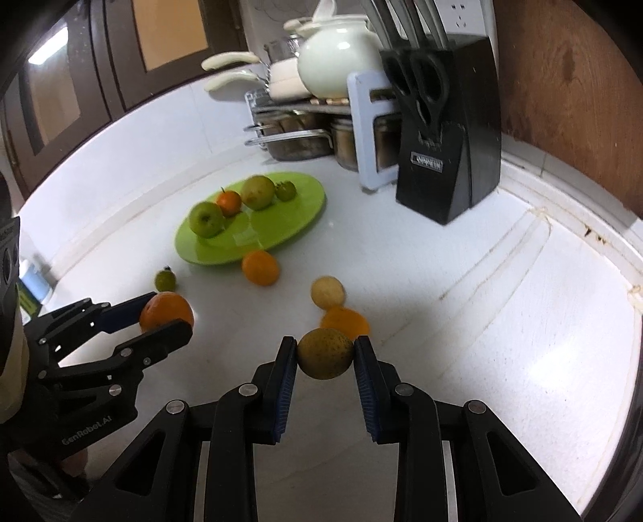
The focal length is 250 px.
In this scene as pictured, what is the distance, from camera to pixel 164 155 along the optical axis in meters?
0.456

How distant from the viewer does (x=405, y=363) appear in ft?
0.547

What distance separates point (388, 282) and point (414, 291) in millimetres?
26

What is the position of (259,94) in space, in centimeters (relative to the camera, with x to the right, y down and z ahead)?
(-15.7, -43.4, 46.4)

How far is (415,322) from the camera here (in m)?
0.188

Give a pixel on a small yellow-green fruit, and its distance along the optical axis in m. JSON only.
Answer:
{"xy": [325, 353], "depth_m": 0.108}

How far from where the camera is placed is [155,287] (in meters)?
0.271

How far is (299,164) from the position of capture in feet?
1.514

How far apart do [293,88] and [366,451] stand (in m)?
0.521

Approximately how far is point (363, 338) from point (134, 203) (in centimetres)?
63.3

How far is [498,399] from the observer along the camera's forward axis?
0.129 m

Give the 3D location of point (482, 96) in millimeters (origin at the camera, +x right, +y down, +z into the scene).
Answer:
(166, -188, 169)

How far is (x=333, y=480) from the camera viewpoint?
0.384ft

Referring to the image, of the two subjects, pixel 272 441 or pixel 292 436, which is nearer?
pixel 272 441

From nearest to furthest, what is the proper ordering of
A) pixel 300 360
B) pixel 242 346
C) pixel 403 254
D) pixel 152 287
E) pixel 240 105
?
pixel 300 360, pixel 242 346, pixel 403 254, pixel 152 287, pixel 240 105

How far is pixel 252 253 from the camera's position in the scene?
234mm

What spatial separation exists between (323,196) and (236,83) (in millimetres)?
446

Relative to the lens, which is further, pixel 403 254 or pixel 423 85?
pixel 403 254
